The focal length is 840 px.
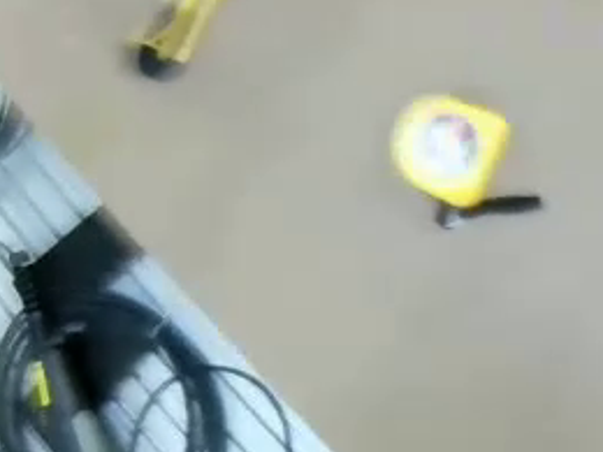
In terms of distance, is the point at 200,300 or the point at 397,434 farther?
the point at 200,300

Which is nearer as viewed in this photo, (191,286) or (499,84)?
(499,84)

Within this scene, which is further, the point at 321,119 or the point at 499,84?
the point at 321,119

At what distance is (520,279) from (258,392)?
278 mm

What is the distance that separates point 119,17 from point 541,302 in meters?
0.354

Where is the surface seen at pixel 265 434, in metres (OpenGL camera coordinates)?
(-0.031, -0.173, -0.687)

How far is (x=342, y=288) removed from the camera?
1.726ft

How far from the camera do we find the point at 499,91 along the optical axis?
1.661 feet

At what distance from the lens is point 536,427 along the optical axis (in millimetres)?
482

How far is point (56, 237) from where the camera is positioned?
0.760 m

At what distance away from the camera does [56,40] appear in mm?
606

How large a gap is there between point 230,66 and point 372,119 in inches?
4.16

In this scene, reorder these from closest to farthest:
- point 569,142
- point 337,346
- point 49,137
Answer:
point 569,142 → point 337,346 → point 49,137

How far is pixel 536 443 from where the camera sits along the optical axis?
481 mm

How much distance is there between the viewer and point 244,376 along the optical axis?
0.689 m

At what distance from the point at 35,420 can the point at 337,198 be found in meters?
0.388

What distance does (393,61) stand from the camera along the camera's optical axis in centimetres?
52.8

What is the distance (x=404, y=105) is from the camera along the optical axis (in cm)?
52.4

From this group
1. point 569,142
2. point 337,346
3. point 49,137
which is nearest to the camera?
point 569,142

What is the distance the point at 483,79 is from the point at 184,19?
20.6cm

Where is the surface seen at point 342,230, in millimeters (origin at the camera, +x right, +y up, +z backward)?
(25, -3, -529)

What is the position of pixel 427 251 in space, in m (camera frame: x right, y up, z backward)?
(0.077, -0.015, -0.512)

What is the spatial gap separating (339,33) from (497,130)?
12.6 cm
